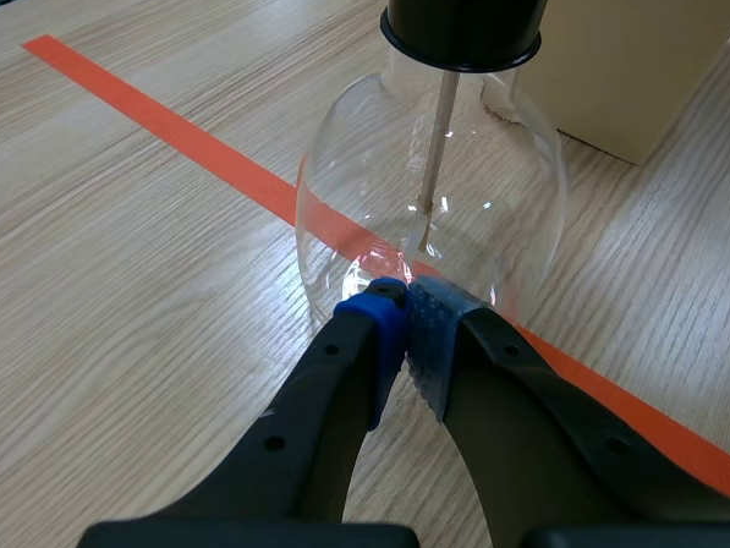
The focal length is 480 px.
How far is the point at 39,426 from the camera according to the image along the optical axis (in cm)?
17.6

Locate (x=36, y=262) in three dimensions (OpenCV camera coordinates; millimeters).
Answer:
(-151, -5, 220)

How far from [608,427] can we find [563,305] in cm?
15.1

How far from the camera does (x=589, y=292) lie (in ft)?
0.702

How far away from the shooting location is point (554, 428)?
0.071 metres

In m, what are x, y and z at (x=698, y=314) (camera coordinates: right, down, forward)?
(0.147, 0.018, 0.208)

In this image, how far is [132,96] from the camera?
29.1 cm

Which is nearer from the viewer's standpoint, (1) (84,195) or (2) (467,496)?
(2) (467,496)

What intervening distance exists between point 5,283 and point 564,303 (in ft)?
0.813

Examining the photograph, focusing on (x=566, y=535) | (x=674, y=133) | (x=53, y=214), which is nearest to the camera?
(x=566, y=535)

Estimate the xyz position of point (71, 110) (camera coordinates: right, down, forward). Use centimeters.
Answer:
(-17.3, -9.6, 28.3)

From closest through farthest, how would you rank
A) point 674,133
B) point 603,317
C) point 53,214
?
point 603,317 → point 53,214 → point 674,133

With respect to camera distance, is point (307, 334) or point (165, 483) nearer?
point (165, 483)

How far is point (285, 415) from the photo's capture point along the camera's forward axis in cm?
7.3

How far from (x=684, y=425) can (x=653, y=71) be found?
0.163m

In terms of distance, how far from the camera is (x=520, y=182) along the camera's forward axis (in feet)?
0.459

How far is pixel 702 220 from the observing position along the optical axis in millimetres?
240

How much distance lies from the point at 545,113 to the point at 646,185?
0.068 m

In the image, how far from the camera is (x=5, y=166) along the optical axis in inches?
10.04

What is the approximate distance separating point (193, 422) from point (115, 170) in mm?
150

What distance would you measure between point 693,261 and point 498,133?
6.24 inches

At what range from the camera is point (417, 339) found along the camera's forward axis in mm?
121

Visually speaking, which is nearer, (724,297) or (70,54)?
(724,297)
